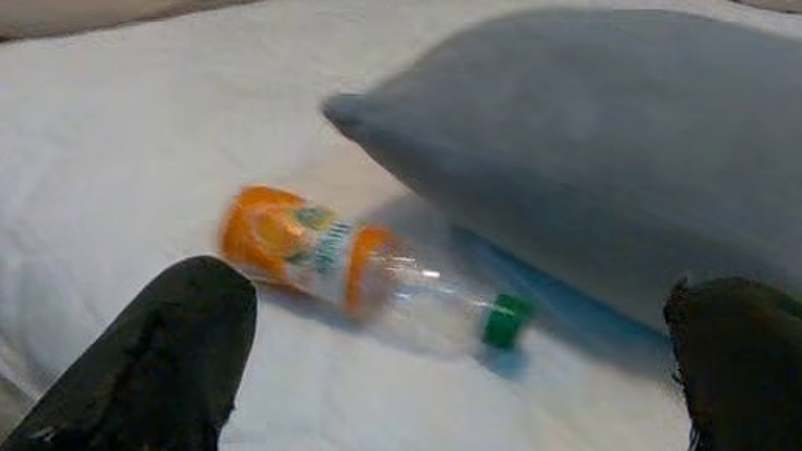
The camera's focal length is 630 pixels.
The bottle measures 53 mm across.
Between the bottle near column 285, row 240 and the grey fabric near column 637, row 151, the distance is 189 mm.
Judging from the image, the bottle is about 179 mm long.
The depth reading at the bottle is 351 mm.
